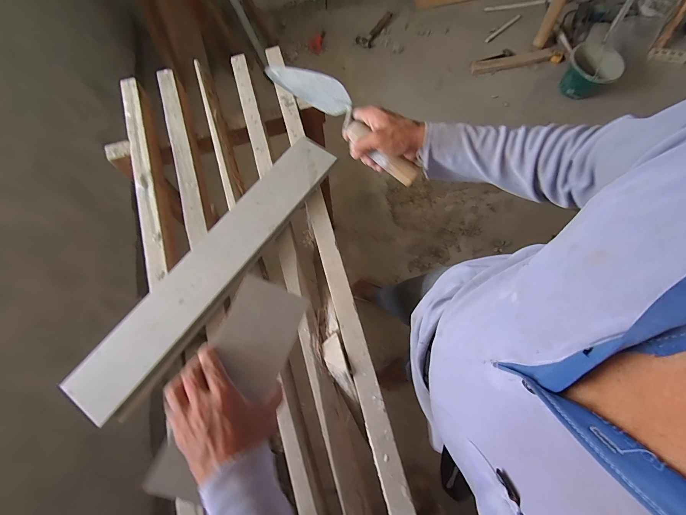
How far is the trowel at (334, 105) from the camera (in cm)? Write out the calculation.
Edges: (274, 65), (417, 178)
Physical size ≈ 27.9 cm
Size in the image = √((417 - 274)² + (178 - 65)²) = 182 px
Focal length ≈ 290 px
Distance from the camera = focal length × physical size / size in the image = 290 × 27.9 / 182 = 44.5 cm
